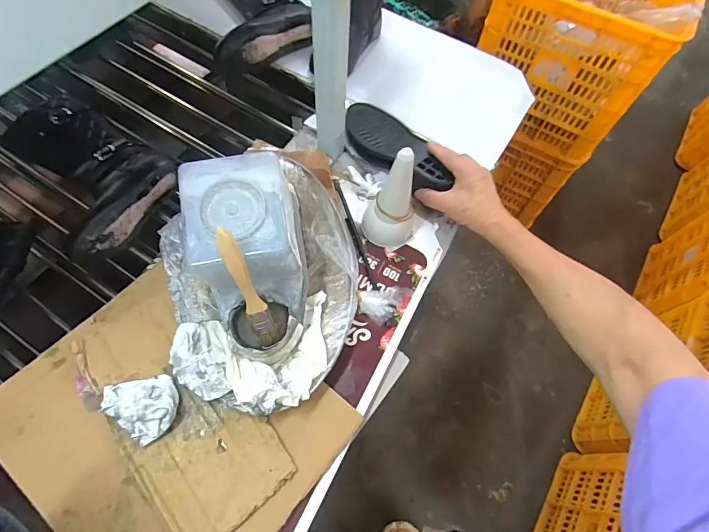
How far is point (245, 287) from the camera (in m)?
0.372
